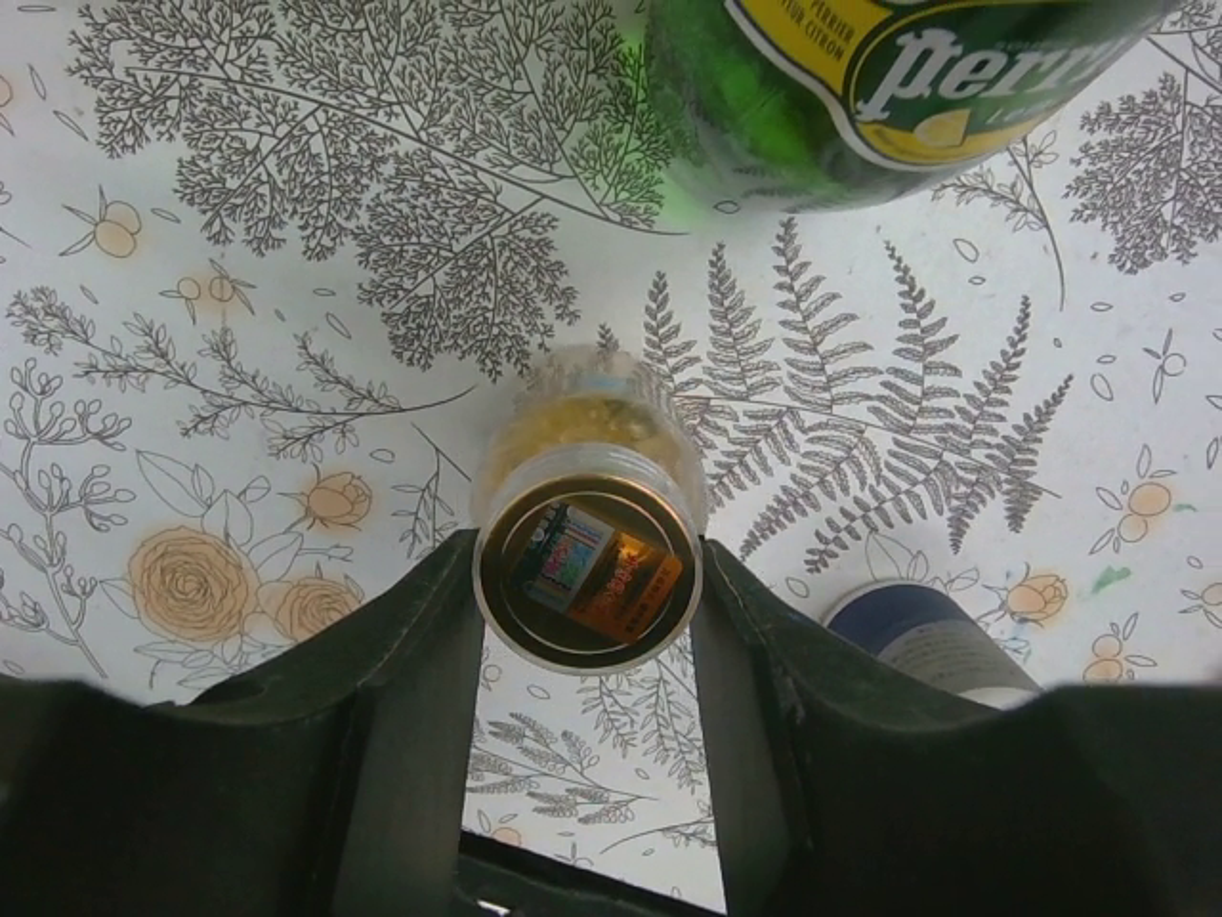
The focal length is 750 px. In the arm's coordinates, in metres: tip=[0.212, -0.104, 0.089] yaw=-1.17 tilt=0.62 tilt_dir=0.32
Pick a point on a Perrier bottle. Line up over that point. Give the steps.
Perrier bottle: pixel (816, 104)
Going straight down, the gripper lands at: (589, 555)
Error right in the picture ≈ 0.028 m
Error up in the picture ≈ 0.077 m
Picture right, in the arm's axes = (cos(yaw), sin(yaw)) = (cos(-1.17), sin(-1.17)) = (0.390, -0.921)
Picture up, in the arm's axes = (-sin(yaw), cos(yaw)) = (0.921, 0.390)
Move = error right × picture right + error up × picture up = 0.028 × (0.390, -0.921) + 0.077 × (0.921, 0.390) = (0.082, 0.004) m
New position = tip + move = (0.212, -0.104) + (0.082, 0.004) = (0.294, -0.100) m
Distance to move = √(0.082² + 0.004²) = 0.082 m
Lined up already (within 0.02 m)? 0.082 ≥ 0.02, so no
